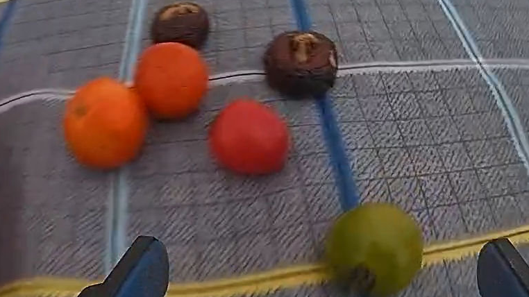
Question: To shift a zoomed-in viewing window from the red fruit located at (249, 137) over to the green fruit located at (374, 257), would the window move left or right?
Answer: right

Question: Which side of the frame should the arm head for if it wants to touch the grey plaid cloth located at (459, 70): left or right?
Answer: right

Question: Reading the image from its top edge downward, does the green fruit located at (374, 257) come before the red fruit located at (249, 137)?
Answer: no

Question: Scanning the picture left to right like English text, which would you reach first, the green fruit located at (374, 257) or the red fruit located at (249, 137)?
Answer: the red fruit

